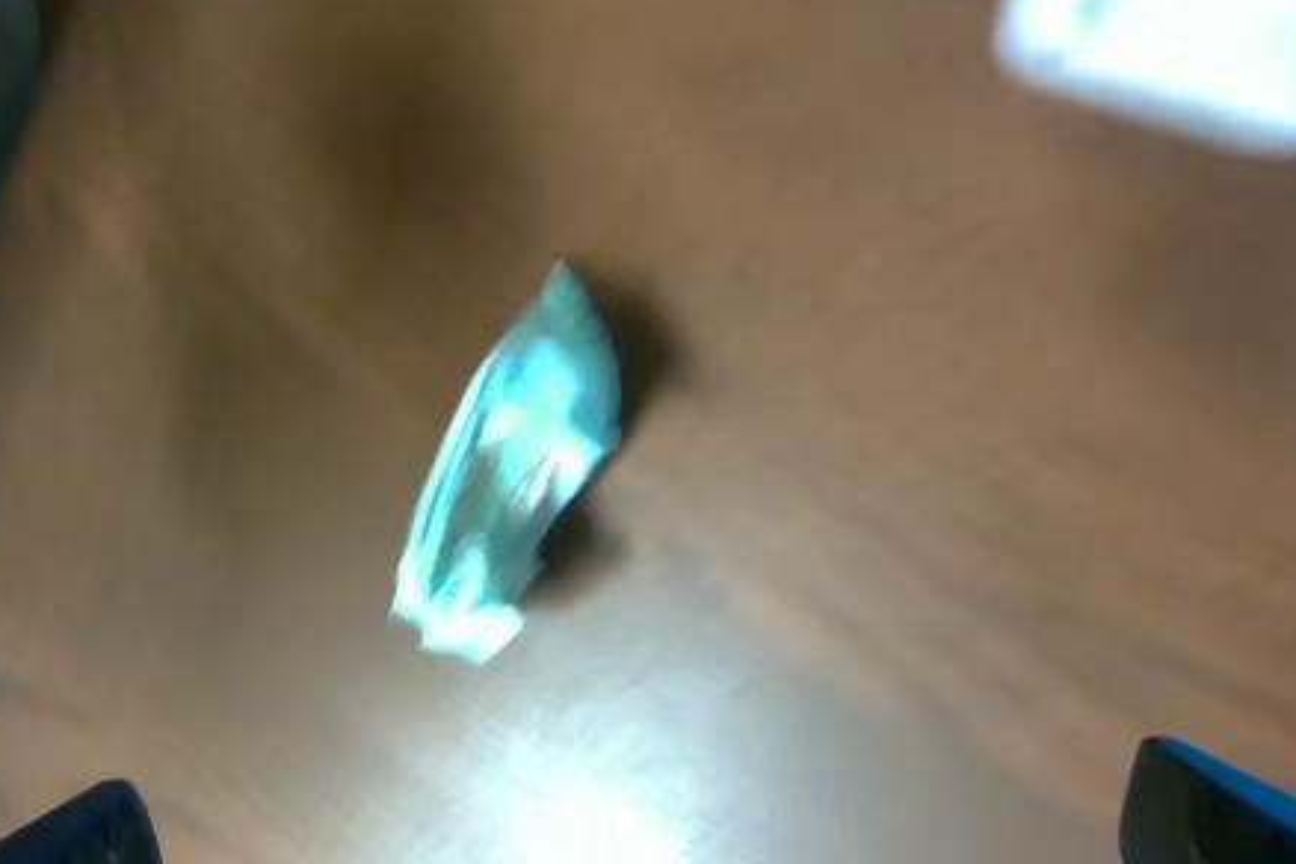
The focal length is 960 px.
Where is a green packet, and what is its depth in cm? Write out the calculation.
Position in the image: (534, 436)
Edges: (447, 433), (573, 499)
Size in the image = sqrt((573 - 447)^2 + (499 - 433)^2) = 142 px
Physical size: about 4.3 cm
Depth = focal length * physical size / size in the image = 960 * 4.3 / 142 = 29.1 cm
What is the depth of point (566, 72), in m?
0.315
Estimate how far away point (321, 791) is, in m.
0.361
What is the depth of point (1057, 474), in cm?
26.8
